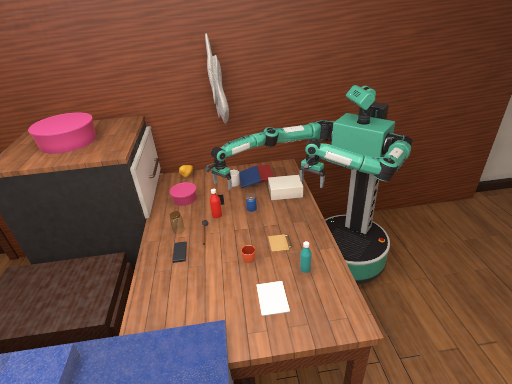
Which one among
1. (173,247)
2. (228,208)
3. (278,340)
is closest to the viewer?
(278,340)

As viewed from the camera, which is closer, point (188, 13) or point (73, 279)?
point (73, 279)

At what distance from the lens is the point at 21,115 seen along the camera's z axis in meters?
2.342

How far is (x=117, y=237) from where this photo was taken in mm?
2160

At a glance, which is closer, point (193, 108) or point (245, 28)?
point (245, 28)

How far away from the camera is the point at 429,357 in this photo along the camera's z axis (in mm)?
2031

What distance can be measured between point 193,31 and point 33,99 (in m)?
1.221

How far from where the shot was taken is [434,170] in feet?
10.174

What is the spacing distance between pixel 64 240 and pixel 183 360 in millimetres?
1302

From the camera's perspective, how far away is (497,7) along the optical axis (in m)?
2.373

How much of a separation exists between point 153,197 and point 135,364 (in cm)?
124.8

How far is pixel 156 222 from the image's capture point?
6.908 feet

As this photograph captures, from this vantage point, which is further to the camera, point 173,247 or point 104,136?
point 104,136

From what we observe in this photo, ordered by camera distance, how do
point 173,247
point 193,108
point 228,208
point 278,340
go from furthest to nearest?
point 193,108
point 228,208
point 173,247
point 278,340

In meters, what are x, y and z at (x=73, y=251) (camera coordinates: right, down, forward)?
(-1.212, 0.395, 2.174)

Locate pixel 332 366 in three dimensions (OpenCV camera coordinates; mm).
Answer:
(472, 1076, 2020)

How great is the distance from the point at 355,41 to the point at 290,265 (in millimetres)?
1698

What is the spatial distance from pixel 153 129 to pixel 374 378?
2.258m

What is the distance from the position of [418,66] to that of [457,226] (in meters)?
1.502

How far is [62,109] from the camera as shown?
235.7 cm

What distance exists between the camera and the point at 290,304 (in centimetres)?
152.6

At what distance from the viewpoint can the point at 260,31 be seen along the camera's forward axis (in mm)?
2251

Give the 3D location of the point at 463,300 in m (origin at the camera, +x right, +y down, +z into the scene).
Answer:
(1.494, 0.781, 2.358)
